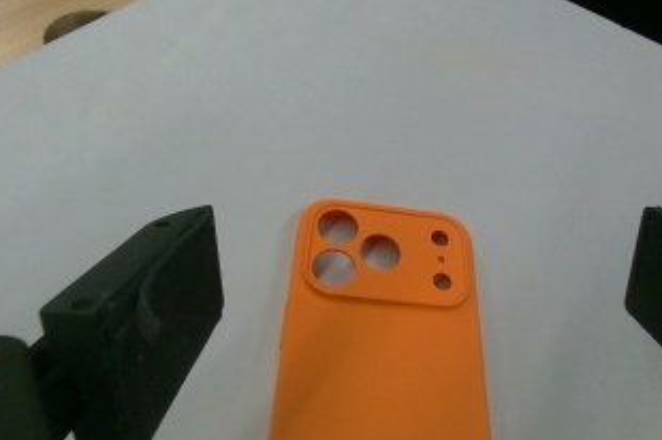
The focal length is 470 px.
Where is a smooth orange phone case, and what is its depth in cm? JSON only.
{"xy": [383, 340], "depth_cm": 17.1}
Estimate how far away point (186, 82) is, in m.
0.24
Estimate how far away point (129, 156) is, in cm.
20.8
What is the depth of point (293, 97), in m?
0.25
